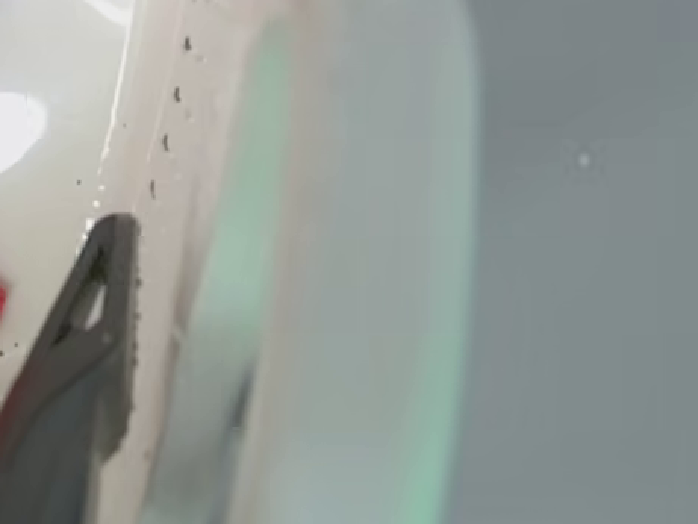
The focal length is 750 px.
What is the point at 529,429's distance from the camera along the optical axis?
1.095 ft

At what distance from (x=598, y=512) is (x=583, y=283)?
0.091m

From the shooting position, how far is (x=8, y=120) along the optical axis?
0.207m

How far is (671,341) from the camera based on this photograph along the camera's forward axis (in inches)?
13.01

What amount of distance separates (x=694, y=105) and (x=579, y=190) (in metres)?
0.048

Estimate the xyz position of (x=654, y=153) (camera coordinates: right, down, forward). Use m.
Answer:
(0.109, -0.041, 0.304)

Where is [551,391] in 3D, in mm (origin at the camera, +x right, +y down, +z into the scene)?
(77, 50, 330)

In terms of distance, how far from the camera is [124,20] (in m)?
0.203

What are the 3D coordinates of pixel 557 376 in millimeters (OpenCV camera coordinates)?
(79, 44, 329)

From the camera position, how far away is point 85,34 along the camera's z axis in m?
0.203

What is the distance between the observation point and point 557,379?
0.329 m

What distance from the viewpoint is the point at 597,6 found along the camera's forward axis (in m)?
0.281

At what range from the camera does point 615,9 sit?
0.282m

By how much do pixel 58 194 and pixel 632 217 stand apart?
0.213 meters

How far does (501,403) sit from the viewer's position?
328 millimetres
